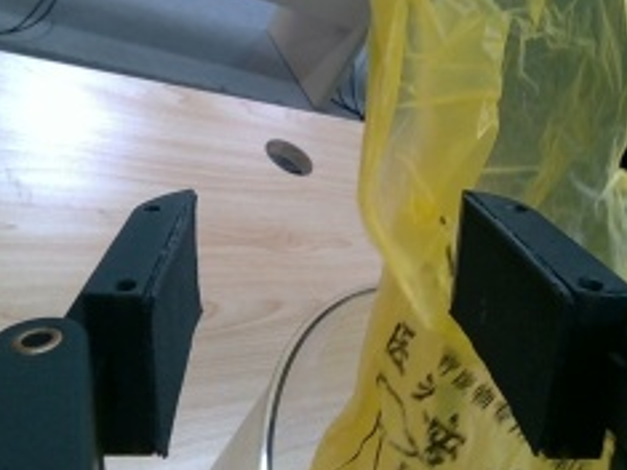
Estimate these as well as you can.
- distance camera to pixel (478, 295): 0.094 m
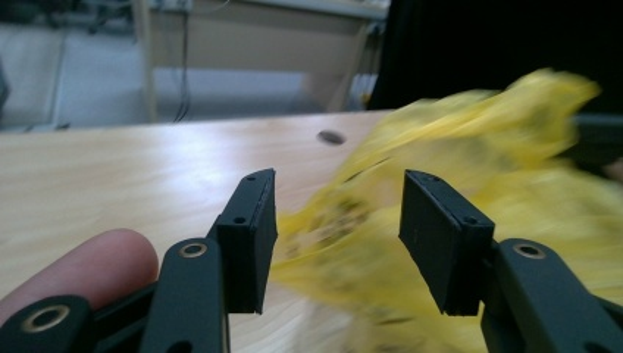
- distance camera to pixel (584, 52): 0.983 m
